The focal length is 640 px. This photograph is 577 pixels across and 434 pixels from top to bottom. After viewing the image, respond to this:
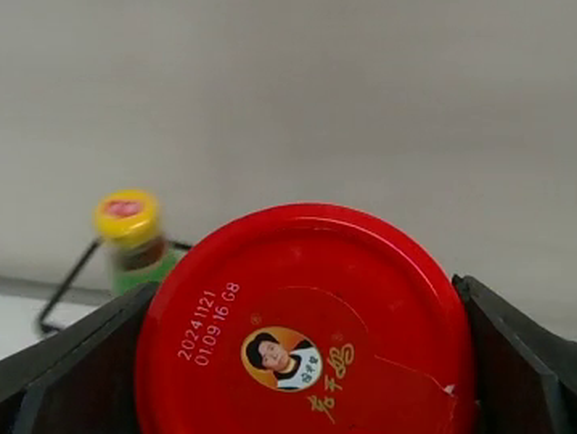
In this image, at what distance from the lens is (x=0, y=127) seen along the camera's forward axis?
559mm

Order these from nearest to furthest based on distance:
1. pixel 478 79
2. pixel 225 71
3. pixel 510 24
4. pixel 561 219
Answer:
pixel 510 24 → pixel 478 79 → pixel 225 71 → pixel 561 219

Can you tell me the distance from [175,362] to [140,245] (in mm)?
219

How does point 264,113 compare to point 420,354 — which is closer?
point 420,354

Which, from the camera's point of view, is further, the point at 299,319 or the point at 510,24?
the point at 510,24

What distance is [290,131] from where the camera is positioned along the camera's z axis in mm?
501

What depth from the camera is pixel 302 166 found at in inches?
20.73

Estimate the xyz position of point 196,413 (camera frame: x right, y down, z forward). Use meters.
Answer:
(-0.016, 0.035, 0.115)

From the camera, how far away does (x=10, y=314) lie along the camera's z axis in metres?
0.696

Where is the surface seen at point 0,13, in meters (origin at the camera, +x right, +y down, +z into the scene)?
(-0.207, -0.147, 0.469)

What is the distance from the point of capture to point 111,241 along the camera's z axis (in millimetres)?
324

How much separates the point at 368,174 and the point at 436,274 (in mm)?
401

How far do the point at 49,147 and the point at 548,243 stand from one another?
1.456 feet

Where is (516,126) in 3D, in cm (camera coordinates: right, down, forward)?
(16.8, -6.7, 45.7)

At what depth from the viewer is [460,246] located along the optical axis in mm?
565

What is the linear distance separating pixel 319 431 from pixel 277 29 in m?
0.366

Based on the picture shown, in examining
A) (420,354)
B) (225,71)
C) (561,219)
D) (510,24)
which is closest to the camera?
(420,354)

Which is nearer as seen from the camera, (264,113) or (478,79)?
(478,79)

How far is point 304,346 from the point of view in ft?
0.386

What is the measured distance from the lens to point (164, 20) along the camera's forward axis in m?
0.449

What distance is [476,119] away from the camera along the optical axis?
460mm

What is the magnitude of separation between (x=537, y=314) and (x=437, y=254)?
0.135 meters

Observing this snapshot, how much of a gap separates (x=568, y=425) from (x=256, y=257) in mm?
67
